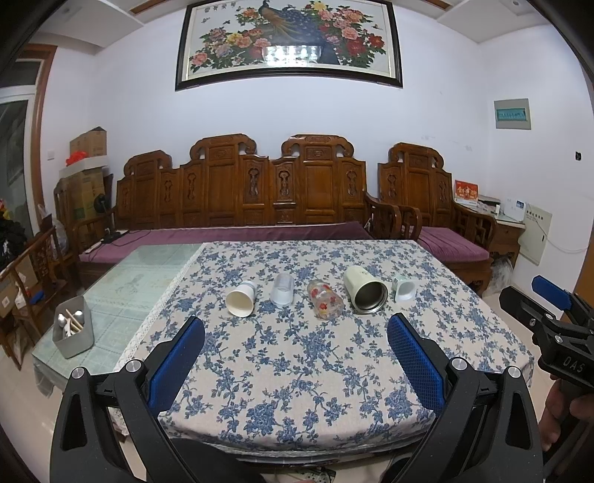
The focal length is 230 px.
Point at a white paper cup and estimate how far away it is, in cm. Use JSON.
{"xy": [240, 299], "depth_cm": 52.0}
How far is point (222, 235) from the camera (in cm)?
141.0
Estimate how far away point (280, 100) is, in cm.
140.6
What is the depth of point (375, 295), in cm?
55.7
